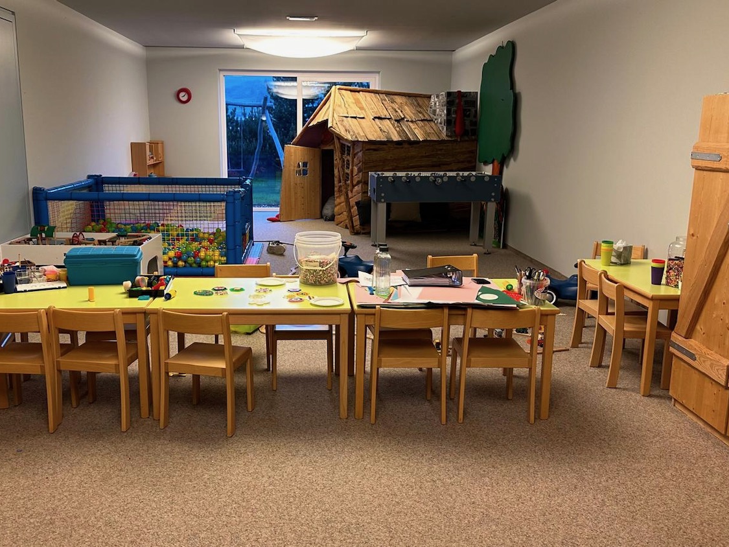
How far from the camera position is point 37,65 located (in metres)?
6.30

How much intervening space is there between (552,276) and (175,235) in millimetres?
4029

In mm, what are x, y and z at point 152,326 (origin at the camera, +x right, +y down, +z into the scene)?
(-1112, 280, 3352)

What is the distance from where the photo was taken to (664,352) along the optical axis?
4111mm

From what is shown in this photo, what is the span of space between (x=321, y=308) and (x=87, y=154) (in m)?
5.51

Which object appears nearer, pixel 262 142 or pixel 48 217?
pixel 48 217

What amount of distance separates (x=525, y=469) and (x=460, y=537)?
0.67 meters

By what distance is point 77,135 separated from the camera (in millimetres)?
7317

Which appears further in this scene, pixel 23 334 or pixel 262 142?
pixel 262 142

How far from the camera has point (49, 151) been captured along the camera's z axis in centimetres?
659

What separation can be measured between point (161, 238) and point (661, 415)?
14.6 feet

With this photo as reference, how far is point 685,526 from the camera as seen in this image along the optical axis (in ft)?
8.82

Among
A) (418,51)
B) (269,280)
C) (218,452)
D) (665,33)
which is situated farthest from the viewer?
(418,51)

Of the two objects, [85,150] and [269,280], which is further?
[85,150]

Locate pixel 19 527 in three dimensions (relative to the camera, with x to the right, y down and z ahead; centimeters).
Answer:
(-136, 100, 249)

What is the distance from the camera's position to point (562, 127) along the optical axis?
275 inches

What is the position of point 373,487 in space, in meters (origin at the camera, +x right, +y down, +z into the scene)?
(0.04, 0.94, 2.88)

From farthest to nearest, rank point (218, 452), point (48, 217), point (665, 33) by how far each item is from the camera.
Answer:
point (48, 217) → point (665, 33) → point (218, 452)

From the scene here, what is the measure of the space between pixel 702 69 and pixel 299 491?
4.04m

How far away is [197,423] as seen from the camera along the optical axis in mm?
3438

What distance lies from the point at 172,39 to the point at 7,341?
6.90m

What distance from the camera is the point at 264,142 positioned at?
43.4ft

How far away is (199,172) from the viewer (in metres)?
11.5
